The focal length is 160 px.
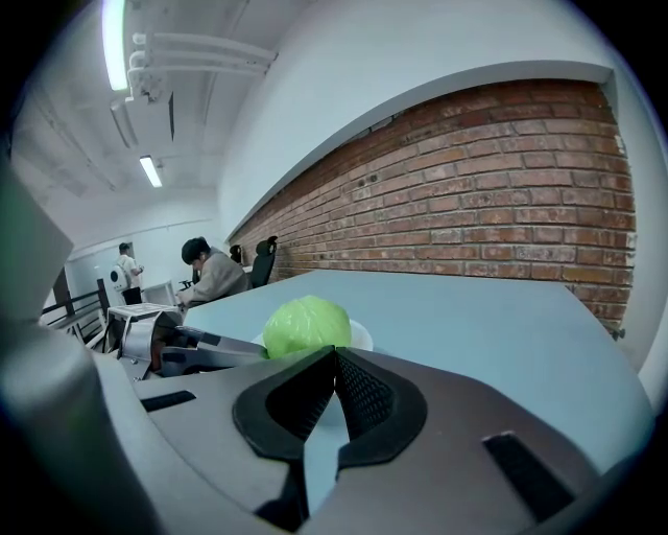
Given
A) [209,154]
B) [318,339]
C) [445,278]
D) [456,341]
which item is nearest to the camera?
[318,339]

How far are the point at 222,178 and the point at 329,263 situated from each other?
3172 millimetres

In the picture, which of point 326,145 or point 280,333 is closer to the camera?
point 280,333

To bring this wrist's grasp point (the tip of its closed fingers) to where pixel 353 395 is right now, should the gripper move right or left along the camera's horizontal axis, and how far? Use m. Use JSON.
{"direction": "right", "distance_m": 0.018}

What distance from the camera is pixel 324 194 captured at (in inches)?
35.12

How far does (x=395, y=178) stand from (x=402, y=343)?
612 millimetres

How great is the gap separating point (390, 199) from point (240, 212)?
195.3 centimetres

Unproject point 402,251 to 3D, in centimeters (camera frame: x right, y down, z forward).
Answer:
(27.9, -6.7, 62.9)

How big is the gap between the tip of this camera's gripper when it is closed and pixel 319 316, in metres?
0.030

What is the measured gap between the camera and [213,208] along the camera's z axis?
3.376 meters

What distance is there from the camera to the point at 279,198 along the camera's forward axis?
1.290m

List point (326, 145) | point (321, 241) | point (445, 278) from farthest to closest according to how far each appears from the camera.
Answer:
point (321, 241)
point (326, 145)
point (445, 278)

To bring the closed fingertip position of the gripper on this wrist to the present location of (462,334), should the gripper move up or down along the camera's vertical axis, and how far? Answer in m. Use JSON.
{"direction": "down", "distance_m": 0.067}

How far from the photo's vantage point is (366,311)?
0.384m

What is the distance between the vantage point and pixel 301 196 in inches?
41.53

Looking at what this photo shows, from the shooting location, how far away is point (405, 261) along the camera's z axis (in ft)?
2.058

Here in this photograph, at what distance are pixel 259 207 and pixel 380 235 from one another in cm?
137.7

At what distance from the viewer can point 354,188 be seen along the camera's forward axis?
73.2 centimetres

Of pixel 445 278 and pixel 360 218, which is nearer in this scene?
pixel 445 278

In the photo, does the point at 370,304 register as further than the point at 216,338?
Yes

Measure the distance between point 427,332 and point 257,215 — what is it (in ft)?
6.666

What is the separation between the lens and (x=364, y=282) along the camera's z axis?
614 mm

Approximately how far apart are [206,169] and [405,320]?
14.495ft

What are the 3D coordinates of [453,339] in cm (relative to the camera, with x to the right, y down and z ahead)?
(20.2, 12.3, 22.1)

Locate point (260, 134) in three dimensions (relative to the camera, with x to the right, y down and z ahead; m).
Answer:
(-0.664, -1.173, 1.069)

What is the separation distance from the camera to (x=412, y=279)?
54.8 cm

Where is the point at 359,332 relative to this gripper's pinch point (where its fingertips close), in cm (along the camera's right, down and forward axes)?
(3.4, 2.0, 6.1)
